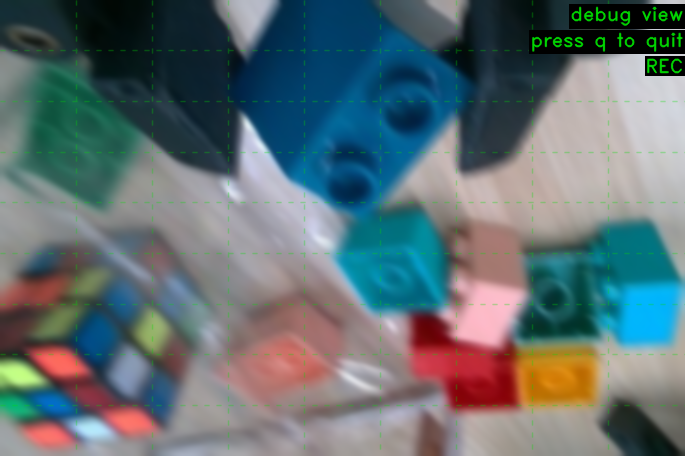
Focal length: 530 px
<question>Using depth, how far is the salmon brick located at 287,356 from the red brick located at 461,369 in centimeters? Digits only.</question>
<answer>7.4</answer>
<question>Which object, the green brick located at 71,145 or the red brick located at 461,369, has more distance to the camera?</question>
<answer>red brick</answer>
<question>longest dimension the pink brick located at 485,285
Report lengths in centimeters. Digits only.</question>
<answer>4.2</answer>
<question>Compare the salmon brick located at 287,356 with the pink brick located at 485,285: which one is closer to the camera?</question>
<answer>pink brick</answer>
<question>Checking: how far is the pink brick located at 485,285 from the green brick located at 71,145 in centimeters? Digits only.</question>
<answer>13.9</answer>
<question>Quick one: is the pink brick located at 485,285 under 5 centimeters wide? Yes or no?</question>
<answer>yes</answer>
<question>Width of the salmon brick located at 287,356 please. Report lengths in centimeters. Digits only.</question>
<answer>3.6</answer>
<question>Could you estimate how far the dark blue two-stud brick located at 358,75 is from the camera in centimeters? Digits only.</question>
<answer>7.6</answer>
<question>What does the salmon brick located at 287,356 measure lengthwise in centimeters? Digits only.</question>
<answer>5.4</answer>
